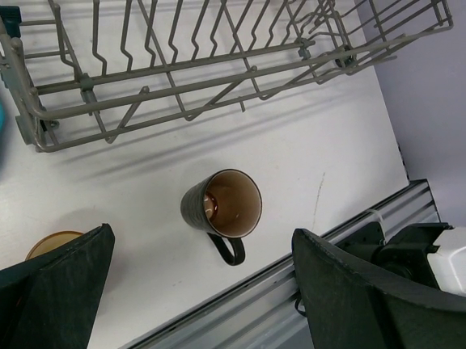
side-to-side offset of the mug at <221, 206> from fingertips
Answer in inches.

Best guess: 0.5in to the right.

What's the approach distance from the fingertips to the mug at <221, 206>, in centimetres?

15.3cm.

